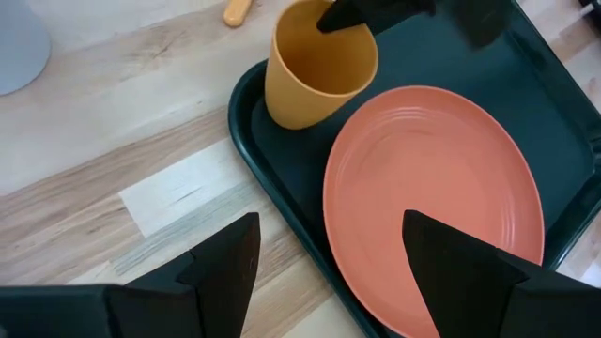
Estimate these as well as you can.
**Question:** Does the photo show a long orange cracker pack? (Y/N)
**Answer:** N

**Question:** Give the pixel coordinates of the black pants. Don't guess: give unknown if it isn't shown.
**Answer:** unknown

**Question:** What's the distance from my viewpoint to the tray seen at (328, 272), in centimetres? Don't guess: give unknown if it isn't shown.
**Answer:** 26.5

